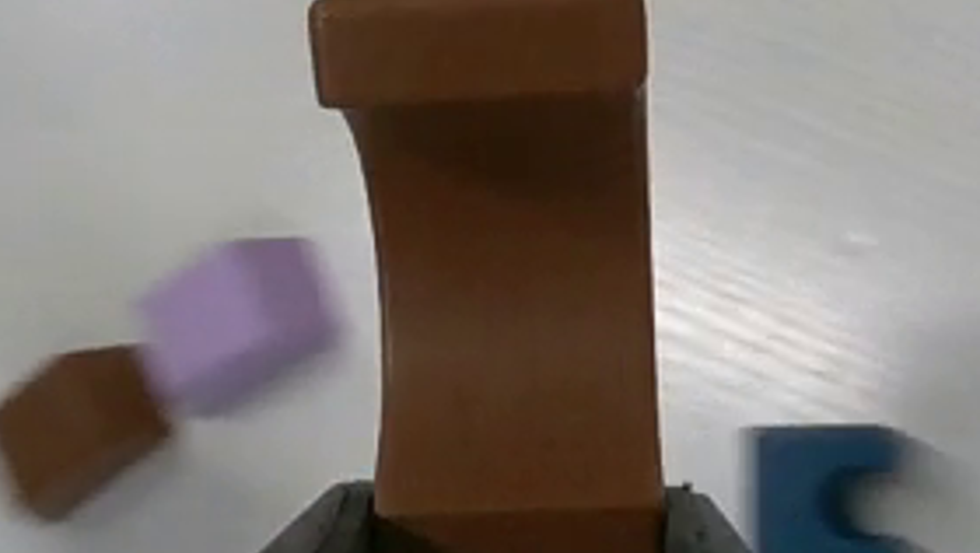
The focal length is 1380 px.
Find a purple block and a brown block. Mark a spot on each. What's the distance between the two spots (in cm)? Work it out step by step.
Purple block: pixel (243, 316), depth ~ 34.5 cm
Brown block: pixel (484, 82), depth ~ 12.1 cm
Gap across the image ~ 7.7 cm
Depth gap = 34.5 - 12.1 = 22.4 cm
Total distance = sqrt(gap across the image**2 + depth gap**2) = sqrt(7.7**2 + 22.4**2) = 23.7 cm
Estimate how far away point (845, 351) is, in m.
0.31
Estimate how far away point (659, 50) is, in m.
0.34
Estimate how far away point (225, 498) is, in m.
0.37
